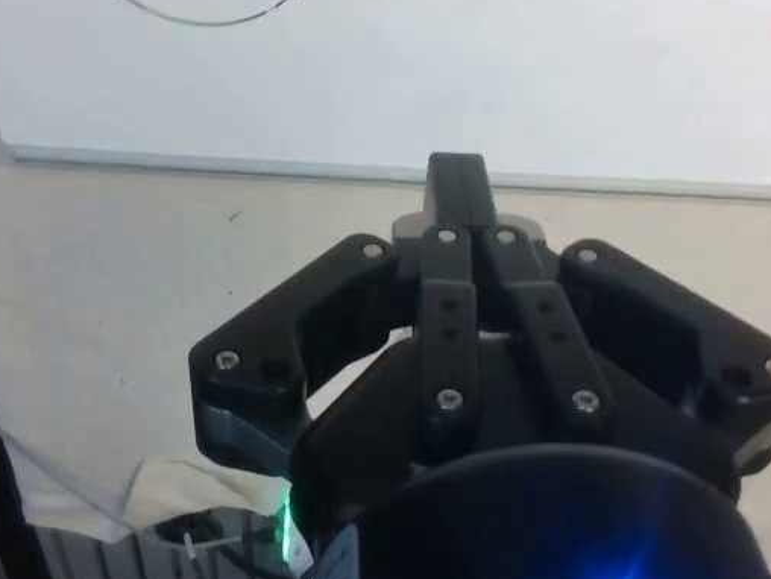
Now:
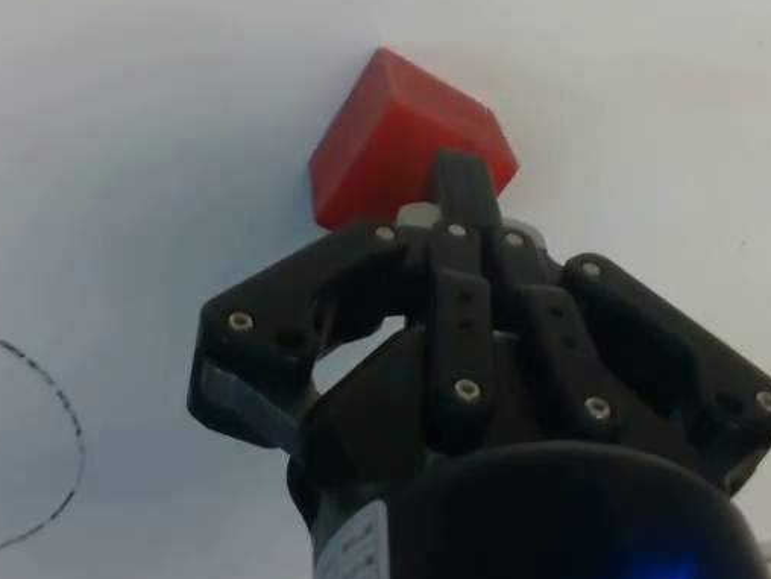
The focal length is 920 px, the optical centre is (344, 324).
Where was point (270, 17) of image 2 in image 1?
out of view
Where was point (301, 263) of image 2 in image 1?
moved
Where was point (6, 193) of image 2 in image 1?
out of view
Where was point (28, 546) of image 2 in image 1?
[244, 34]
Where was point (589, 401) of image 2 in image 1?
moved
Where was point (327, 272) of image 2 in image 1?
moved
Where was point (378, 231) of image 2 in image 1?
moved
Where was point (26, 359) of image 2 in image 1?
out of view
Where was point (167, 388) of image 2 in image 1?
out of view
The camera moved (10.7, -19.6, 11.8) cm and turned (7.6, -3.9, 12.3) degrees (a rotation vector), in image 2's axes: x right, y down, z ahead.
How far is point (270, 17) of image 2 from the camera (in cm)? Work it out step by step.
Same point in image 1: out of view, so can't triangulate
Estimated depth: about 31.0 cm
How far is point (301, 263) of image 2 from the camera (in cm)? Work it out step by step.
Same point in image 1: it moved, so can't triangulate
Estimated depth: about 17.5 cm
